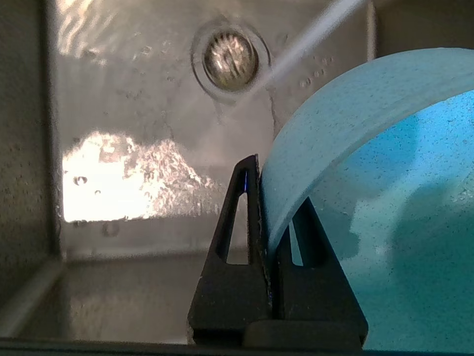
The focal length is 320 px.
The estimated width of the drain strainer @ (229,51) is 103 mm.
The straight-line distance between the teal bowl @ (424,191) and the drain strainer @ (229,51) is 338 mm.
In this image, the depth of the teal bowl is roughly 143 mm.
The drain strainer @ (229,51) has a depth from the camera of 419 mm.
